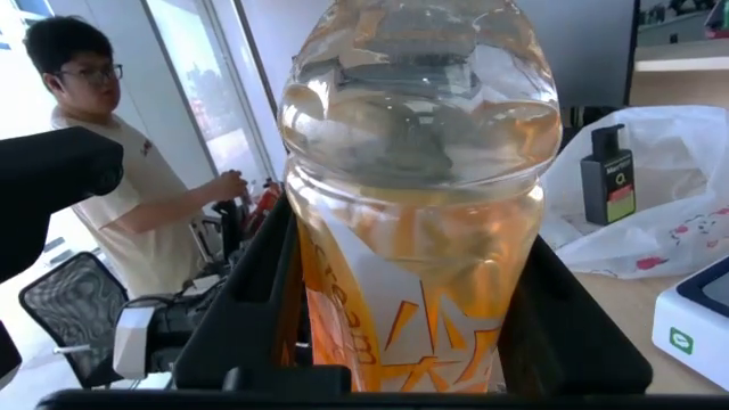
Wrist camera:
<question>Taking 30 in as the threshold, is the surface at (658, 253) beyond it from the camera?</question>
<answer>no</answer>
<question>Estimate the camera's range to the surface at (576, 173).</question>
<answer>23.1 in, roughly.</answer>
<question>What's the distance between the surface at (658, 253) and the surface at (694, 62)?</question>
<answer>They're about 14.1 in apart.</answer>
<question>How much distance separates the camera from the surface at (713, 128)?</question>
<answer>I'd estimate 17.7 in.</answer>
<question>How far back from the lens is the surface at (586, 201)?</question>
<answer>Somewhere near 21.2 in.</answer>
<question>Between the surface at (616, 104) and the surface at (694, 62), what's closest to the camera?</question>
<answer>The surface at (694, 62) is nearer.</answer>
